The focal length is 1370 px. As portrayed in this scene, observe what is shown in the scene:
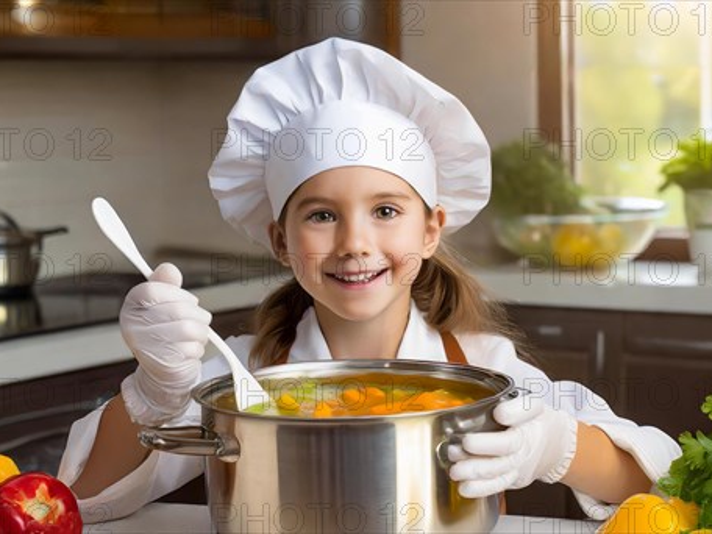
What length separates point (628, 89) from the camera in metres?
3.39

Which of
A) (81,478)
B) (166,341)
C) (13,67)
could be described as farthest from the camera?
(13,67)

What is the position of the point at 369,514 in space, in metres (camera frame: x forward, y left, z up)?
(1.03, -0.01, -0.19)

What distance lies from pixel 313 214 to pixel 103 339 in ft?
3.80

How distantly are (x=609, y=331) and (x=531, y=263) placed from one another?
0.37 m

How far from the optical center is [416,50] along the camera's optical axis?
3.39 m

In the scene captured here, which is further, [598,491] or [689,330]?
[689,330]

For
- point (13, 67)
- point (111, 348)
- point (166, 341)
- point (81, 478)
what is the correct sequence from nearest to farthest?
point (166, 341), point (81, 478), point (111, 348), point (13, 67)

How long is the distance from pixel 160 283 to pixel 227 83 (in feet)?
7.41

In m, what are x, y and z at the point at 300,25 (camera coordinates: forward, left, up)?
(3.15, 0.13, 0.56)

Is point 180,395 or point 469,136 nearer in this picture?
point 180,395

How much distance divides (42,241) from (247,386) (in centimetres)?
201

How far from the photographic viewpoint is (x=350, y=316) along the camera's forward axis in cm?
154

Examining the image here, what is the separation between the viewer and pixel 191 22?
3024mm

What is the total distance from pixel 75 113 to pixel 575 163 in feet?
4.06

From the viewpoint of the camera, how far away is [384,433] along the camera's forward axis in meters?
1.02

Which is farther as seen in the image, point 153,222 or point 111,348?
point 153,222

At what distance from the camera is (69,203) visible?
10.6 feet

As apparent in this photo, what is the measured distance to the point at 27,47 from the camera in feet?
9.04

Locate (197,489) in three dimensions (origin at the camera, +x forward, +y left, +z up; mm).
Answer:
(1830, 212, -298)

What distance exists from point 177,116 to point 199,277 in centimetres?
58

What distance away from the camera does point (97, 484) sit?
1.46 meters

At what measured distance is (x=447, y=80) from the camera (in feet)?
11.1
